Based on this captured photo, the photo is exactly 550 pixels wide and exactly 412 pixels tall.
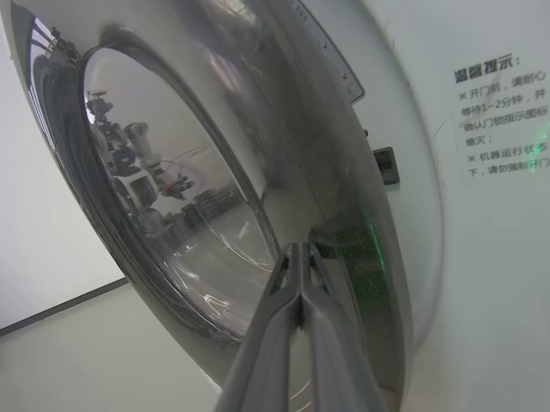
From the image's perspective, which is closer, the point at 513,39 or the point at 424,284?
the point at 513,39

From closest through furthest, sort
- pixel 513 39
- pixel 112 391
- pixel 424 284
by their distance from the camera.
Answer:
pixel 513 39, pixel 424 284, pixel 112 391

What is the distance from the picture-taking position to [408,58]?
0.369ft

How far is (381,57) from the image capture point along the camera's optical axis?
0.12 m

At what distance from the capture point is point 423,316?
17.4 centimetres

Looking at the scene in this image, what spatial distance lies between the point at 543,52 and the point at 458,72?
26mm

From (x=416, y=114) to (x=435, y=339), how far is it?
142 millimetres

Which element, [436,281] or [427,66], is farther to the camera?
[436,281]

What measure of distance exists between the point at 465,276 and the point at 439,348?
0.217 ft

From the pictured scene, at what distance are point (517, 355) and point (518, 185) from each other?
10.4 centimetres

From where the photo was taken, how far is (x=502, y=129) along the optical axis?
4.08 inches

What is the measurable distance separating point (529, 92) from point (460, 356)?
0.16m

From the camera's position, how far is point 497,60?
9.5 centimetres

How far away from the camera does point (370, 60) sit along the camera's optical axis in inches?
5.03

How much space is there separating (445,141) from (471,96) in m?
0.02

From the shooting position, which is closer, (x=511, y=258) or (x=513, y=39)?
(x=513, y=39)

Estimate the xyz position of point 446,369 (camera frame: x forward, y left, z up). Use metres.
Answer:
(0.181, -0.115, -0.110)

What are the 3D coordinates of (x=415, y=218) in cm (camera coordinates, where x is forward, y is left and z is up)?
(15.6, -8.0, -0.7)

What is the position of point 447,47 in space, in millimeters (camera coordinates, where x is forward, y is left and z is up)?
(103, -66, 61)

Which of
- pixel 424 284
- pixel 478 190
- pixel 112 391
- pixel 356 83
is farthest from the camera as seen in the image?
pixel 112 391

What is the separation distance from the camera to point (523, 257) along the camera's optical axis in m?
0.12

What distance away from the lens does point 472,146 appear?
0.369ft

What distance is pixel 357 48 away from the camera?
0.13 meters
